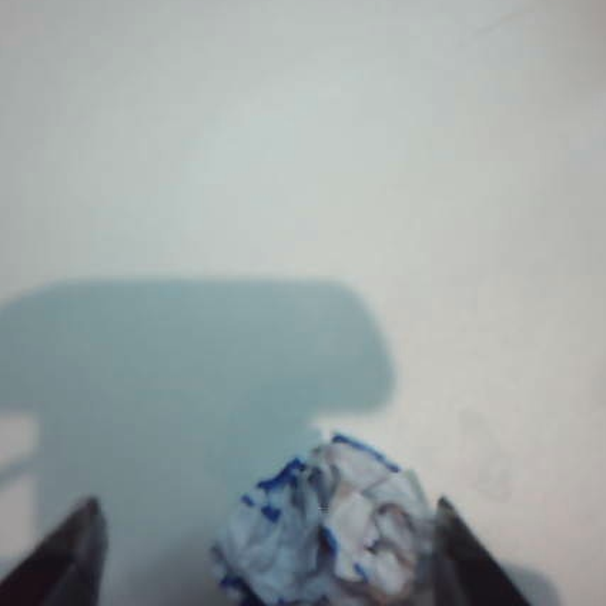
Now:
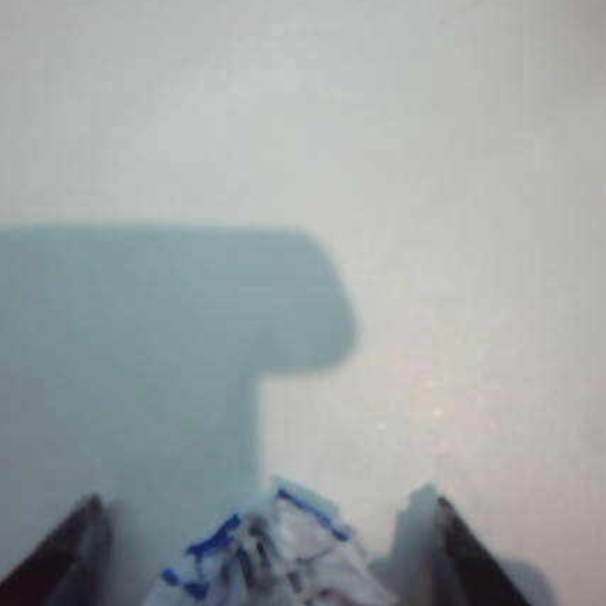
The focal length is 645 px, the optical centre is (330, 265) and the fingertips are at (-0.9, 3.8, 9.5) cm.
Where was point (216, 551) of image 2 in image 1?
[282, 486]
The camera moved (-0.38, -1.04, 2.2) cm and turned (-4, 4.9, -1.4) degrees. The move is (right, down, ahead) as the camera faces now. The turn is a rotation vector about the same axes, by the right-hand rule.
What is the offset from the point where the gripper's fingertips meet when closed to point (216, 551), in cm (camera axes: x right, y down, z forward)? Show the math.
Match in image 1: (282, 486)
Lens distortion: small
With the camera's turn undone = (282, 486) rotated by (4, -4.9, 1.4) degrees = (223, 437)
Parallax in y = 437 - 551 = -114 px
Pixels from centre = 437 - 265 = 172 px
Depth = (focal length * move down - pixels from centre * move ahead) / parallax = (645 * (-1.04) - 172 * 2.2) / (-114) = (-670.8 - 378.4) / (-114) = -1049.2 / (-114) = 9.2 cm
Right of the camera = (x - centre x) * depth / focal length = (216 - 330) * 9.2 / 645 = -1.6 cm
Down from the camera = (y - centre y) * depth / focal length = (551 - 265) * 9.2 / 645 = 4.1 cm
Offset = (right, down, depth) - fingertips = (-1.6, 4.1, 9.2) - (-0.9, 3.8, 9.5) = (-0.7, 0.3, -0.3) cm
Between the fingers? yes
